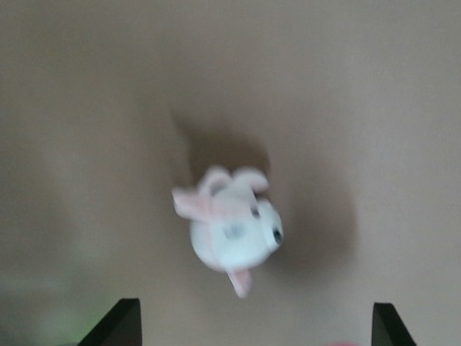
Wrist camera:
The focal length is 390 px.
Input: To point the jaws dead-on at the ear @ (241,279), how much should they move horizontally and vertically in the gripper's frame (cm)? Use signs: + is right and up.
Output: [-4.9, -12.2]
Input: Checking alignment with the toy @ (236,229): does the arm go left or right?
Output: left
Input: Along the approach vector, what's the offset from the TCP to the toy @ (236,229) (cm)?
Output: 33.2
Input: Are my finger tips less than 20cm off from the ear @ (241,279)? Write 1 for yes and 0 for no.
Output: 0
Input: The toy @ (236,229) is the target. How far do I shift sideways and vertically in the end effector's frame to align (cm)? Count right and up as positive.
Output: [-4.7, -3.3]
